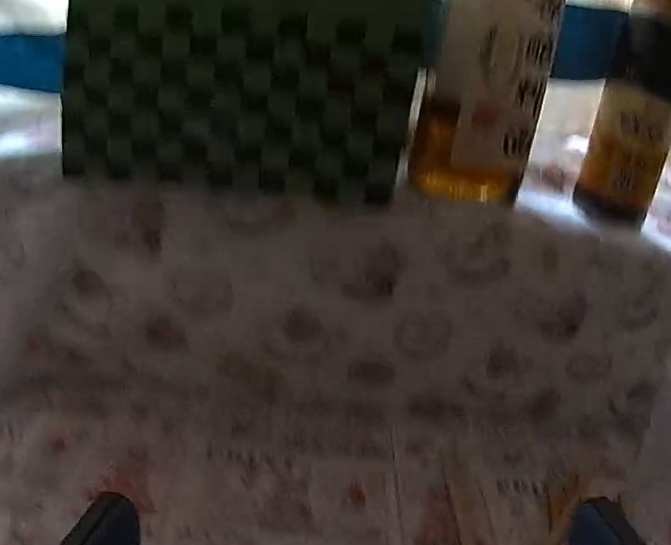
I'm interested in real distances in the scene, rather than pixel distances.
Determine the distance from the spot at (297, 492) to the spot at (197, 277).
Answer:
132 mm.
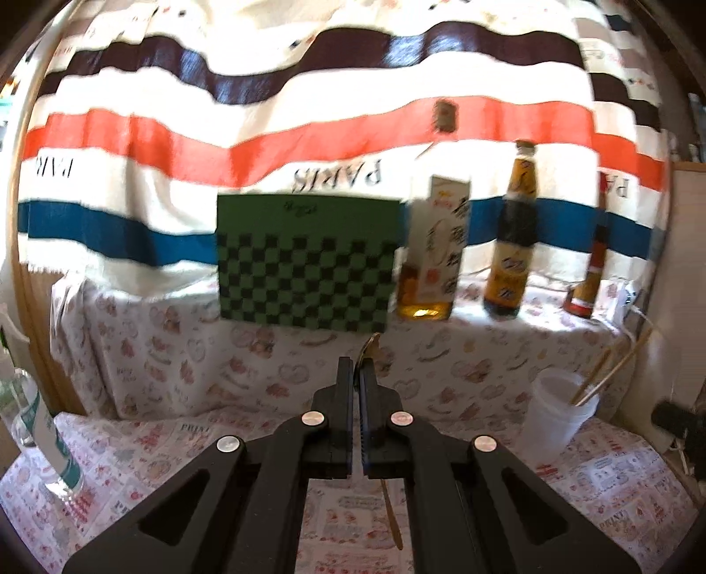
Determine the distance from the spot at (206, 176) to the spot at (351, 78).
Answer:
217 mm.
